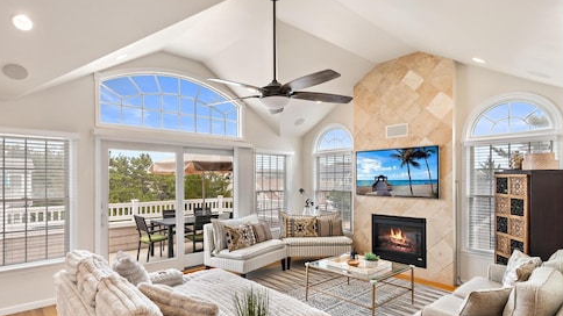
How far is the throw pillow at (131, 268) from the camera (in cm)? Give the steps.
Edges: (114, 256), (150, 281)
Physical size ≈ 35.4 cm
Size in the image = √((150 - 114)² + (281 - 256)²) = 44 px
Focal length ≈ 320 px
Distance from the camera = focal length · physical size / size in the image = 320 · 35.4 / 44 = 257.5 cm
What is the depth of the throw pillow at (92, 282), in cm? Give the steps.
Edges: (103, 260), (80, 295)
Physical size ≈ 28.4 cm
Size in the image = √((103 - 80)² + (295 - 260)²) = 42 px
Distance from the camera = focal length · physical size / size in the image = 320 · 28.4 / 42 = 216.4 cm
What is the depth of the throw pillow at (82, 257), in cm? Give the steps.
Edges: (70, 279), (105, 260)
Physical size ≈ 30.8 cm
Size in the image = √((105 - 70)² + (279 - 260)²) = 40 px
Distance from the camera = focal length · physical size / size in the image = 320 · 30.8 / 40 = 246.4 cm
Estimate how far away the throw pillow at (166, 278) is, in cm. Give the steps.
Edges: (150, 281), (184, 275)
Physical size ≈ 33.1 cm
Size in the image = √((184 - 150)² + (281 - 275)²) = 35 px
Distance from the camera = focal length · physical size / size in the image = 320 · 33.1 / 35 = 302.6 cm
